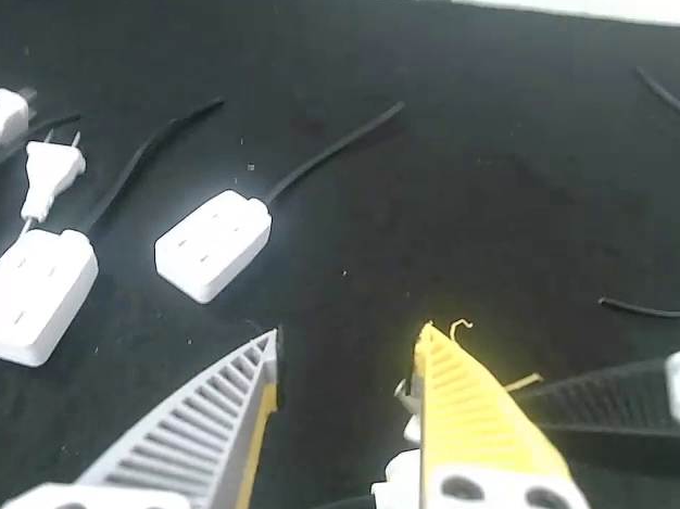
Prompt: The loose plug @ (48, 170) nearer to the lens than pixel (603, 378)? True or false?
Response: false

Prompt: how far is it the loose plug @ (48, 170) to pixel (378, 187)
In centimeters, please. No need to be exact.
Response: around 17 centimeters

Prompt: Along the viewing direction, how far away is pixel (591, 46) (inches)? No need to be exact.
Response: around 17 inches

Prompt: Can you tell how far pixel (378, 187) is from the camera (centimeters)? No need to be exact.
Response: around 28 centimeters

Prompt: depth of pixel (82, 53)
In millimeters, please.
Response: around 295 millimeters

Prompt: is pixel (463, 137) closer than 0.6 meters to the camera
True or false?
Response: true

